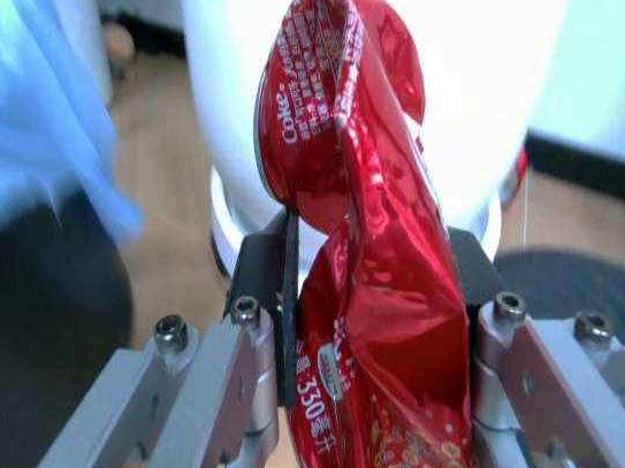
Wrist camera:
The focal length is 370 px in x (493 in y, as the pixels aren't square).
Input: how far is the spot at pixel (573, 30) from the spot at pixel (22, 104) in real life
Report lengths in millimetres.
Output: 750 millimetres
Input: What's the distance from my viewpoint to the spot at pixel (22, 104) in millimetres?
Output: 193 millimetres
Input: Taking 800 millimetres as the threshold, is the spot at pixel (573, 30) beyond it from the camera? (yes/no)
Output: no
